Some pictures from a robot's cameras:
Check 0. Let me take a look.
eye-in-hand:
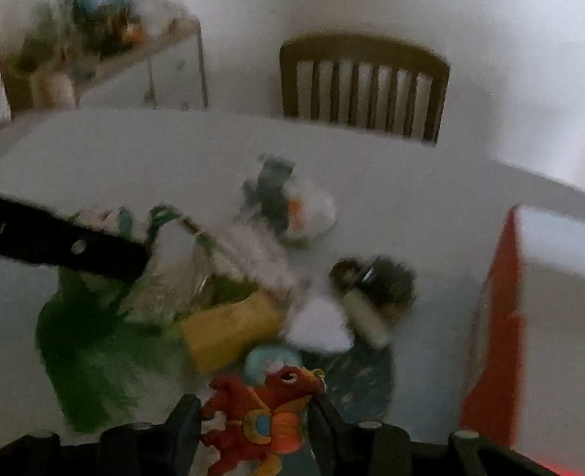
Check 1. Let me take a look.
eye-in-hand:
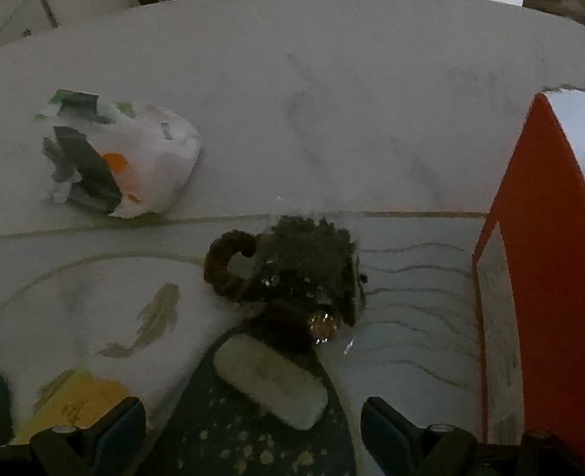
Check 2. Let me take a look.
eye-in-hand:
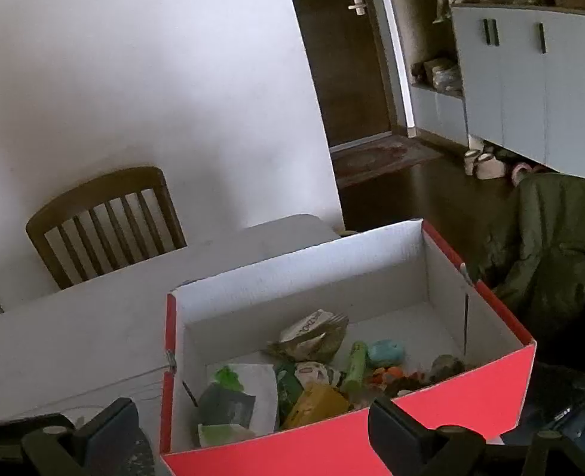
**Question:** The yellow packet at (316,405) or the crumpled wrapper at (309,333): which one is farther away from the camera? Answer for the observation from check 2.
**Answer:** the crumpled wrapper

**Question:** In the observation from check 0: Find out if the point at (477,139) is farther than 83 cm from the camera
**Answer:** Yes

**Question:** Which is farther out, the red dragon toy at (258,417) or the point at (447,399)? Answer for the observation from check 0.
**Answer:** The point at (447,399) is the more distant one.

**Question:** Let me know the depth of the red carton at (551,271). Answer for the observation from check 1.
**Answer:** The red carton at (551,271) sits about 12.5 cm away.

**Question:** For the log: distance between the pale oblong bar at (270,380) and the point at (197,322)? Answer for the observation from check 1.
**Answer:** About 5.5 cm.

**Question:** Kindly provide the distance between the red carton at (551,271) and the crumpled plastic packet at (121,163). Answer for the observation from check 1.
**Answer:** Approximately 20.3 cm.

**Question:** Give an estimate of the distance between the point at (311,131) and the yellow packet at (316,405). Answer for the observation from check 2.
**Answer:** About 122.3 cm apart.

